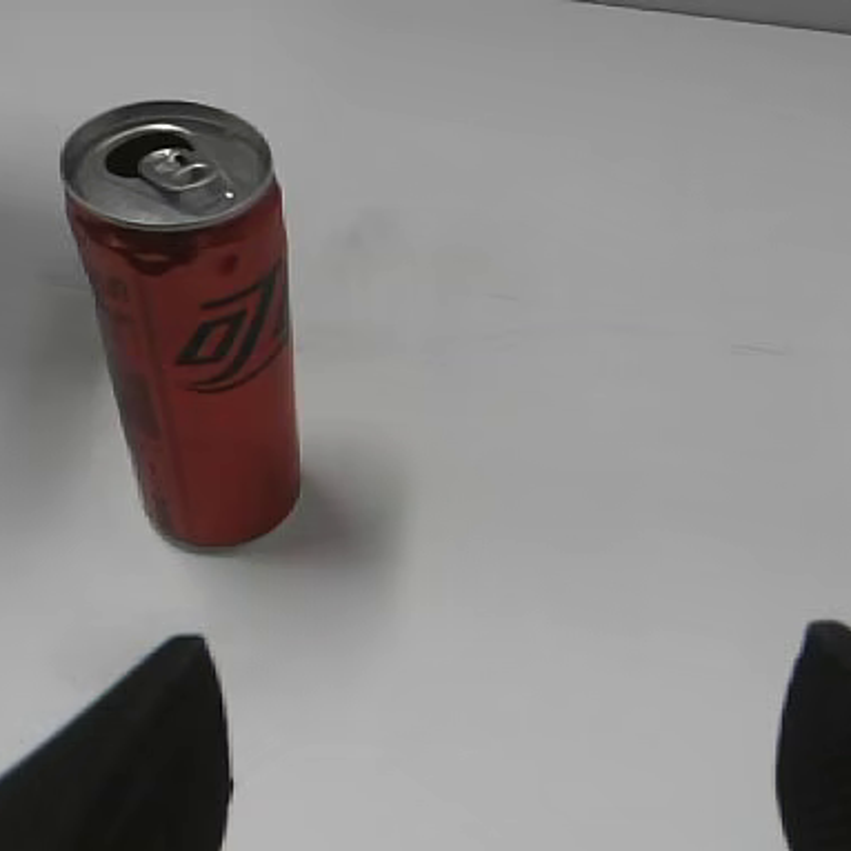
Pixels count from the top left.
To bring the tool in line with the can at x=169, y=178, nudge it left.
Only counting the approach direction, the can is forward of the fingertip plane by 19.1 cm.
To line the gripper up with the can in its own frame, it must move 3.0 cm up.
